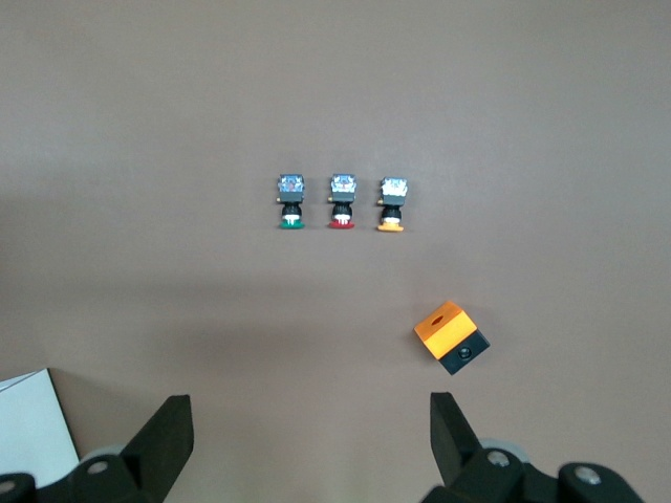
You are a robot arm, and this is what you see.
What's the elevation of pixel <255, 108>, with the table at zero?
It's 0.000 metres up.
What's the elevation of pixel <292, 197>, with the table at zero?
Its height is 0.025 metres.
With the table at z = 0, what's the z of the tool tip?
The tips are 0.471 metres up.
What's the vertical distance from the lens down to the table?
It's 0.628 metres up.
